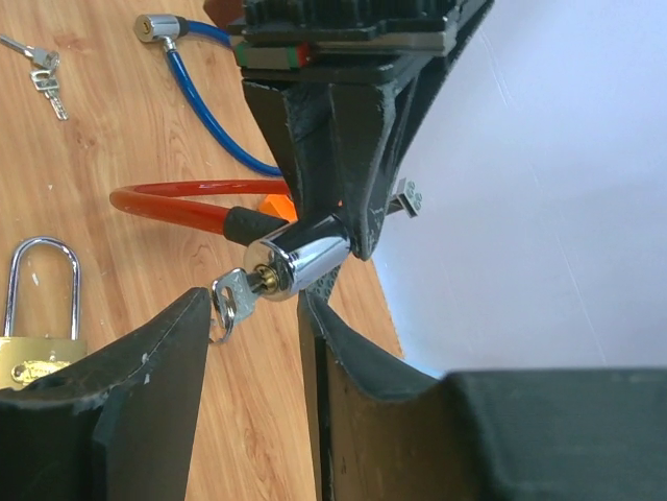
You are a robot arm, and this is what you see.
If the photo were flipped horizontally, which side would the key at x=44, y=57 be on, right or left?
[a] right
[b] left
[a]
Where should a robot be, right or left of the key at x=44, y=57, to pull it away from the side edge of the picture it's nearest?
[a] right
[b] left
[a]
